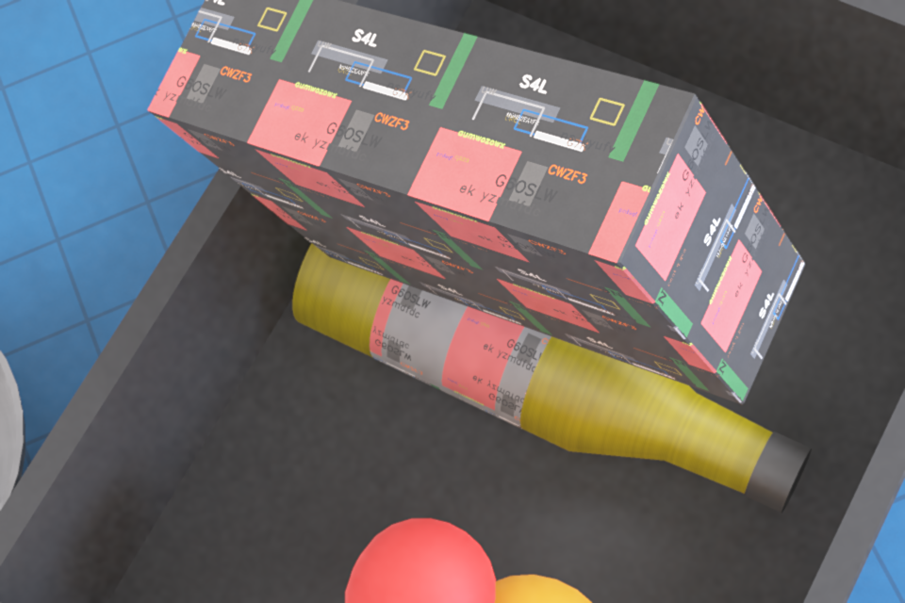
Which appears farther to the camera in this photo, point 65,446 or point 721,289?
point 65,446

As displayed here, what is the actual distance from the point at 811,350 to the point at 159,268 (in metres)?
0.295

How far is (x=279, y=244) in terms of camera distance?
806 mm

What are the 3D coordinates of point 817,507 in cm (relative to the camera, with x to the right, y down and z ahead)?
(15.9, 9.0, 78.3)

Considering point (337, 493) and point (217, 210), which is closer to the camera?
point (217, 210)

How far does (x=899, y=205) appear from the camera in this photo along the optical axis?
835 mm

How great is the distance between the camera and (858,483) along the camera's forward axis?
0.785 m

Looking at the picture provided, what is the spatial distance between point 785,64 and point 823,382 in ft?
0.475

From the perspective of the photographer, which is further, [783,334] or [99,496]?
[783,334]

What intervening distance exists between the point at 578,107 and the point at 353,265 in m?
0.215

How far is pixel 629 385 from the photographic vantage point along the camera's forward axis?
0.756 meters

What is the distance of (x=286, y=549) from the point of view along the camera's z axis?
80.0 cm

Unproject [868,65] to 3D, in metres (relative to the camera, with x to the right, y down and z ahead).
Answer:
(0.180, -0.102, 0.779)

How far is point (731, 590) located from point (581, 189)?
264 mm

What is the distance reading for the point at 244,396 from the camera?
831 mm

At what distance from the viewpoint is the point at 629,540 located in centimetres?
78.6

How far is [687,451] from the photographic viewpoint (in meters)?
0.757

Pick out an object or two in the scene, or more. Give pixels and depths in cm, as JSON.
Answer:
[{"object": "bottle", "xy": [544, 381], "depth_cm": 75.9}]
